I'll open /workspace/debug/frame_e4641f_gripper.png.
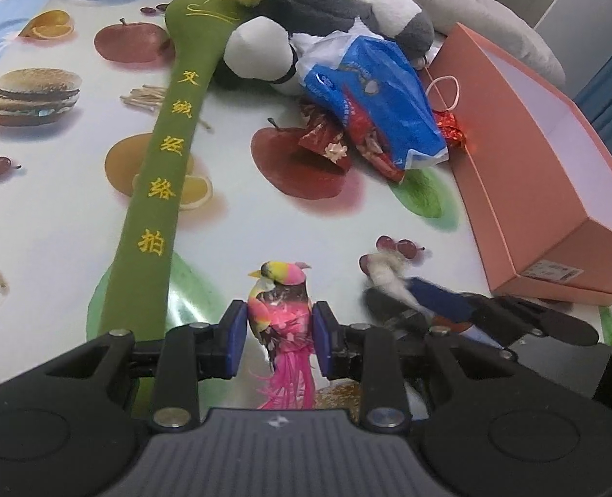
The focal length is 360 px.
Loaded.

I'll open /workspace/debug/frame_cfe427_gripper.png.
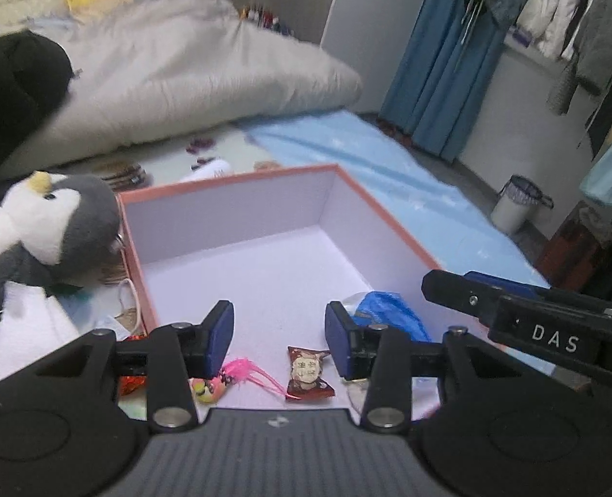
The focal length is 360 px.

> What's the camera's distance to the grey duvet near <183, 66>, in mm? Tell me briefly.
Close to 689 mm.
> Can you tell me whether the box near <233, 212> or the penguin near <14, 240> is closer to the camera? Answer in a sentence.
The nearer one is the penguin.
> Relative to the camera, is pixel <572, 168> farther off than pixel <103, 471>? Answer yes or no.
yes
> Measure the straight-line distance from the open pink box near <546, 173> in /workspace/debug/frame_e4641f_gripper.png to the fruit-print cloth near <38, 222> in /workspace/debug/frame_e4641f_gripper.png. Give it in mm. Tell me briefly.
Around 390 mm.
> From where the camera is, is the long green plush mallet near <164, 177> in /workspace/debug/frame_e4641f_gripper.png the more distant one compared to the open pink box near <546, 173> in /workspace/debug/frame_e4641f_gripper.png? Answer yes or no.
no
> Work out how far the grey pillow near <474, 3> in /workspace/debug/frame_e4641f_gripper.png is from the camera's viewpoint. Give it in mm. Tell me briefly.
Close to 599 mm.
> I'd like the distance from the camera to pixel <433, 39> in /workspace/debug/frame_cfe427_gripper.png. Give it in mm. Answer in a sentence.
That's 1930 mm.
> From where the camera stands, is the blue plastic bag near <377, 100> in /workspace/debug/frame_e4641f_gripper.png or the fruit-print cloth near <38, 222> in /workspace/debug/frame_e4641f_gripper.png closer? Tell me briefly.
Closer: the fruit-print cloth
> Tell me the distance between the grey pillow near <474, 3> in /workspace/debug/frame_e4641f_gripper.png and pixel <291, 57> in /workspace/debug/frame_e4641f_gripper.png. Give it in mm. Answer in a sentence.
It comes to 617 mm.
